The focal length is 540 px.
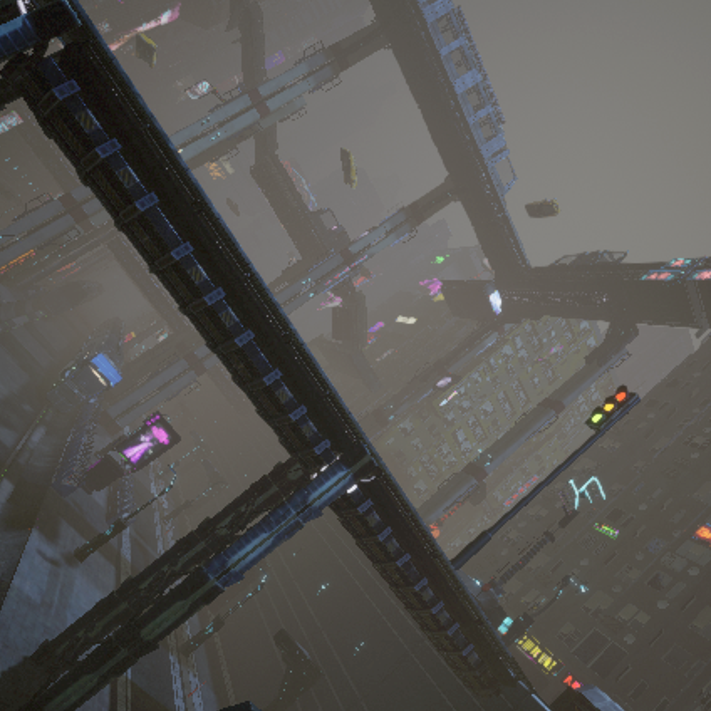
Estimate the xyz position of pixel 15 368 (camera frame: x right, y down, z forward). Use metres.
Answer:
(-25.81, 1.24, 43.30)

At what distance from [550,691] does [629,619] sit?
6.62 meters

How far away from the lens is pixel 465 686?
22.0m

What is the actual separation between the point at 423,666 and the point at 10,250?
43.0 metres

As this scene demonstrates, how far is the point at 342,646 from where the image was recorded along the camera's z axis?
27892 millimetres

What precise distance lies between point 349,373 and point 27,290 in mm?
39460

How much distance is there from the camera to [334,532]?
37.3 metres

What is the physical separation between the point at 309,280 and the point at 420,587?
127 feet

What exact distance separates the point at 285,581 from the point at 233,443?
31568 millimetres

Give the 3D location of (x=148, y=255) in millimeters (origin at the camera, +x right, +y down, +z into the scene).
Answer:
(-5344, -2513, 14845)

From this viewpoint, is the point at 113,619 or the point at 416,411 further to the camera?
the point at 416,411

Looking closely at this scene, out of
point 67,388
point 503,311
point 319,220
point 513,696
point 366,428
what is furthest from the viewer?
point 319,220

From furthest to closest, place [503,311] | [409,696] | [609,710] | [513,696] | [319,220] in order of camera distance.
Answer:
1. [319,220]
2. [503,311]
3. [409,696]
4. [513,696]
5. [609,710]

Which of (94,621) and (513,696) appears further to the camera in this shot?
(513,696)

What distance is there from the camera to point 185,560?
1785 centimetres

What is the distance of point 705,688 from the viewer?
2666 cm

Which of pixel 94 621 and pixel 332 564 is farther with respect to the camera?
pixel 332 564

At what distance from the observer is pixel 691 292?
130 ft

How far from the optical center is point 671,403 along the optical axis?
44.5m

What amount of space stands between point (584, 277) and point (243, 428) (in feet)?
140

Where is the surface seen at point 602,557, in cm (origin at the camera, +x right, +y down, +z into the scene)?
(1729, 1411, 3494)

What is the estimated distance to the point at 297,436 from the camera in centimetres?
1668

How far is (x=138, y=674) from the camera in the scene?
21532 millimetres
